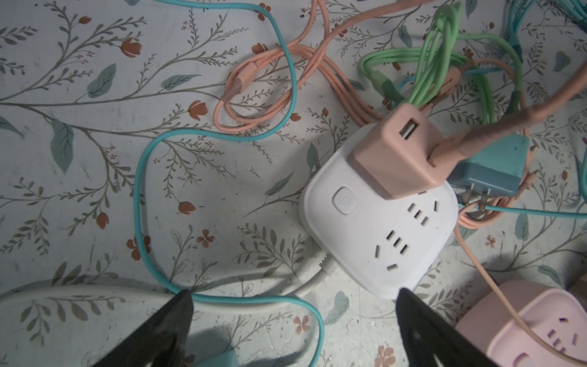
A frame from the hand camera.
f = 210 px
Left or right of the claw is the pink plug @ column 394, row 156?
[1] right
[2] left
[1] right
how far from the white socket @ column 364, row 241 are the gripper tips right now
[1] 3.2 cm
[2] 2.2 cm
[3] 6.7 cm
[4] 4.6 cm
[3] 6.7 cm
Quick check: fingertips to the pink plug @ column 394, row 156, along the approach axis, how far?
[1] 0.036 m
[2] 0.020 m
[1] 0.036 m
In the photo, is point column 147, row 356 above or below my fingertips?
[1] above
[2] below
[2] below
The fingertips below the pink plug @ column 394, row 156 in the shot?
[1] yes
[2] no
[1] yes
